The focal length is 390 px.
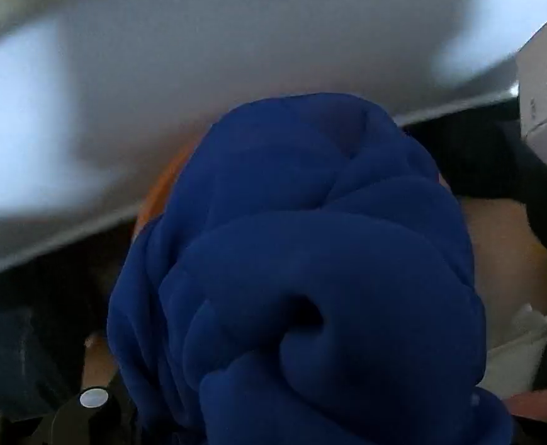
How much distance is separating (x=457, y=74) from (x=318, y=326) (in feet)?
1.302

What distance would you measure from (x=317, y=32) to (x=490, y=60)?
0.245 meters

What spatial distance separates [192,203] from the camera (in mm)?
69

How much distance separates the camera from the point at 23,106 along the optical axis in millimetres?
168

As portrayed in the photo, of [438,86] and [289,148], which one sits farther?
[438,86]

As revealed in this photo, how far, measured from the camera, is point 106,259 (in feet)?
1.512

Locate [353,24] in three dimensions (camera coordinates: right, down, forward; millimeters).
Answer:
(50, -126, 219)

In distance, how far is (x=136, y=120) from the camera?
23.8 centimetres

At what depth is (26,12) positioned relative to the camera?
10.3cm

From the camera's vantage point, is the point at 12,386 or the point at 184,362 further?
the point at 12,386

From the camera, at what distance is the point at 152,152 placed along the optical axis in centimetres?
29.1

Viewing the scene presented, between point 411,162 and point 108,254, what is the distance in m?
0.456

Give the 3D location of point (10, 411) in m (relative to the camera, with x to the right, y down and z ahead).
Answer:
(-0.145, 0.103, 0.157)

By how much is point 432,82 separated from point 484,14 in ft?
0.394

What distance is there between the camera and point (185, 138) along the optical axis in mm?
292

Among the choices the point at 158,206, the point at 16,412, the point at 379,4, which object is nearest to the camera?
the point at 16,412

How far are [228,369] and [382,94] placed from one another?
34.6 centimetres

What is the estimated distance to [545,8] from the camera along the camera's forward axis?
23.4 centimetres

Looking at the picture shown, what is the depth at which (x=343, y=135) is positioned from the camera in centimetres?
6.8

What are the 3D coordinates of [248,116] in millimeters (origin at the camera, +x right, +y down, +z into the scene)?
(-5, -20, 71)

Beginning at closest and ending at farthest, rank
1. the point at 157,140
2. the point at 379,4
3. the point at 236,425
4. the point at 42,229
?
the point at 236,425 → the point at 379,4 → the point at 157,140 → the point at 42,229

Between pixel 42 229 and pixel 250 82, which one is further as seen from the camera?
pixel 42 229
